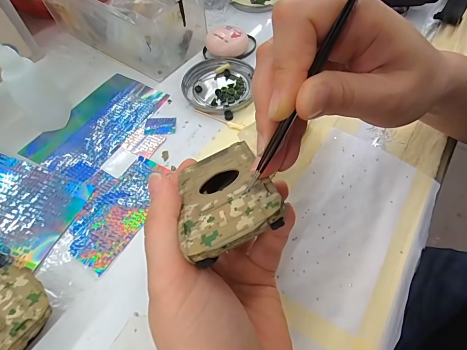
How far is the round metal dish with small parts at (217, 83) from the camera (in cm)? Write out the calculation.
Opposite edges: (181, 86), (251, 86)
True size: about 7.5 cm
Size in the image = 251 - 181 = 70 px
Focal length: about 320 px
Depth = focal length * true size / size in the image = 320 * 7.5 / 70 = 34.3 cm
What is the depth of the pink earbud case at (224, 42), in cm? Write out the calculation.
Opposite edges: (205, 42), (249, 42)
True size: about 5.1 cm
Size in the image = 249 - 205 = 44 px
Depth = focal length * true size / size in the image = 320 * 5.1 / 44 = 37.1 cm
